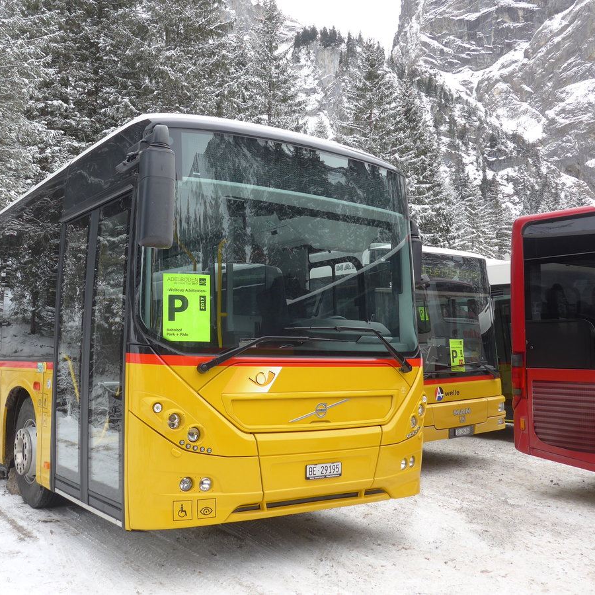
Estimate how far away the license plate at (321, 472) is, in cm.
438.6
